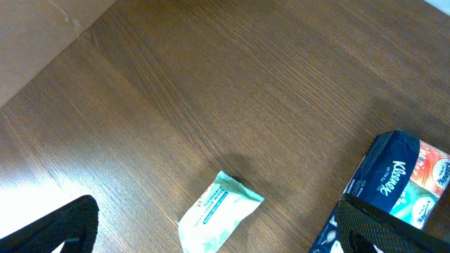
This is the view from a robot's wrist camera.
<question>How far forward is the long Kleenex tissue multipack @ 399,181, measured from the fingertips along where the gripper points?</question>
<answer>roughly 13.4 cm</answer>
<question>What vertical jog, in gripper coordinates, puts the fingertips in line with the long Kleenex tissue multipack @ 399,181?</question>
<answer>down: 9.7 cm</answer>
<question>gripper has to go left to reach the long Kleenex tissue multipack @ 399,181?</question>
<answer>no</answer>
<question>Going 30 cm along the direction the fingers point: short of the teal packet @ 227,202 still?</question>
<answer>no</answer>
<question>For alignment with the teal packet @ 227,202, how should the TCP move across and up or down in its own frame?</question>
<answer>right: 0.3 cm / down: 14.1 cm</answer>
